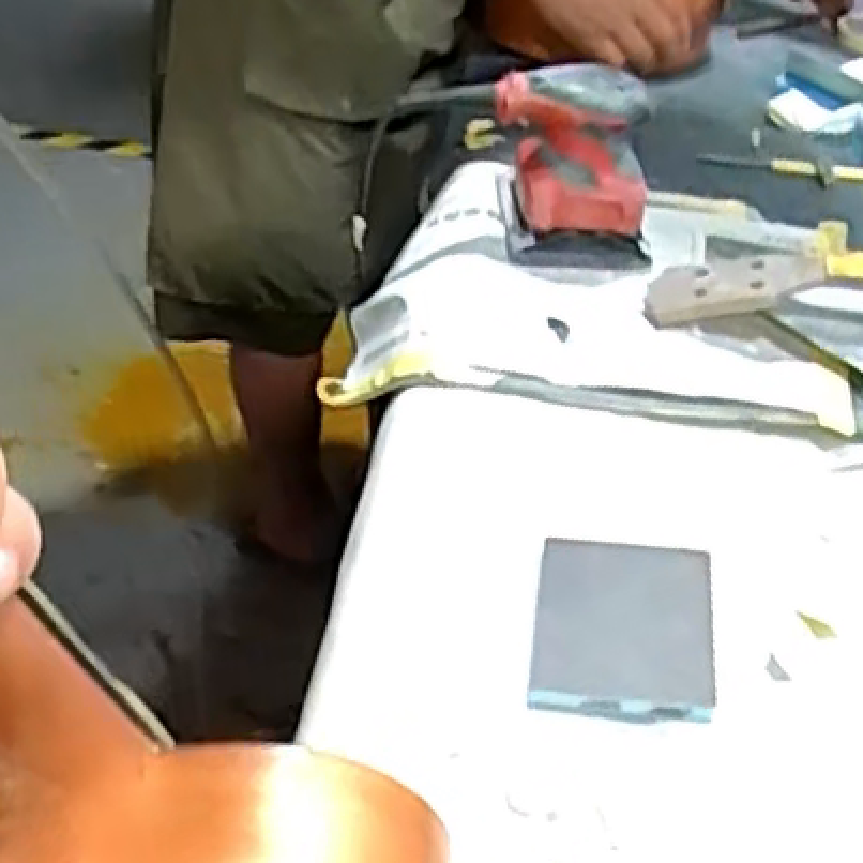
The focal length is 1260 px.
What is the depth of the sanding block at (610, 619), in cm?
69.6
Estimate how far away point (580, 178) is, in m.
0.908
